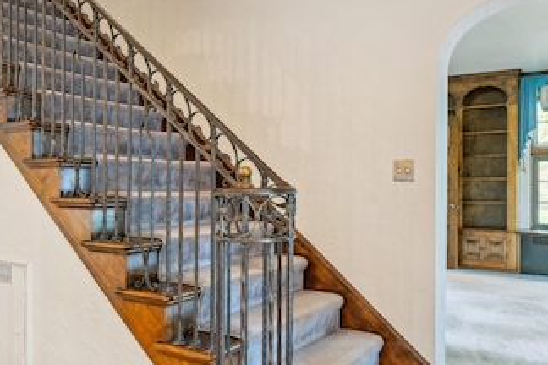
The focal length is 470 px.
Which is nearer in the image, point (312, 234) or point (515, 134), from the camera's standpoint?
point (312, 234)

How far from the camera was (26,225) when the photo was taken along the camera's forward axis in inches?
108

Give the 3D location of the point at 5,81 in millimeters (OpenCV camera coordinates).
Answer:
(-1539, -590, 3008)

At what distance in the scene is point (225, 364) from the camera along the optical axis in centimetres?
180

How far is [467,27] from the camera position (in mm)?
2540

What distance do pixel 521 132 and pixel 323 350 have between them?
5578 millimetres

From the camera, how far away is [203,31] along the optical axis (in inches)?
139

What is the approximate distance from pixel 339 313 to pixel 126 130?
6.01ft

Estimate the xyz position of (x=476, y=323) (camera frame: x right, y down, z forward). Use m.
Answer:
(1.91, 1.33, 4.16)

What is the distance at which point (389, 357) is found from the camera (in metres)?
2.60

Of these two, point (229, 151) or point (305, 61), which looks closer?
point (305, 61)

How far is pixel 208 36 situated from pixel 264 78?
0.61m

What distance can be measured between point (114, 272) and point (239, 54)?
1.77 metres

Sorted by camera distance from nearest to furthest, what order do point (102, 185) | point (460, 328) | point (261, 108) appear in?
1. point (102, 185)
2. point (261, 108)
3. point (460, 328)

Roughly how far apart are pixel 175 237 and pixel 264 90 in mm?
1194

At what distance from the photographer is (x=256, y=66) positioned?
324 cm

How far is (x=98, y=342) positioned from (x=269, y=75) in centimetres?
187

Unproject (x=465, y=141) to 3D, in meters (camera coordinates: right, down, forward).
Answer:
(3.11, -0.67, 7.18)

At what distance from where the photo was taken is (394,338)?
258 centimetres

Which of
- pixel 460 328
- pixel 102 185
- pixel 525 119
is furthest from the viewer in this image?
pixel 525 119

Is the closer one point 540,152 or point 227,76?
point 227,76

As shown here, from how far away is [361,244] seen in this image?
109 inches

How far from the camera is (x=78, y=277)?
2426mm
